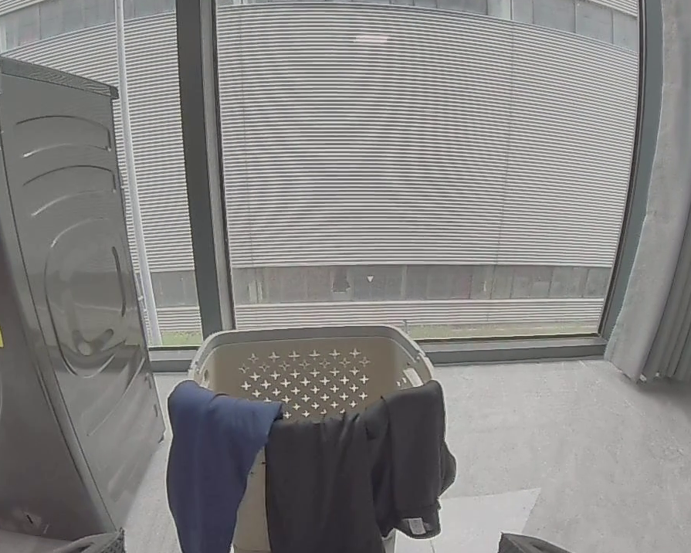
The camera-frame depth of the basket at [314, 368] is 30.6 inches.
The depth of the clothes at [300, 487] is 20.2 inches.
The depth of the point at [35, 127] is 18.0 inches.
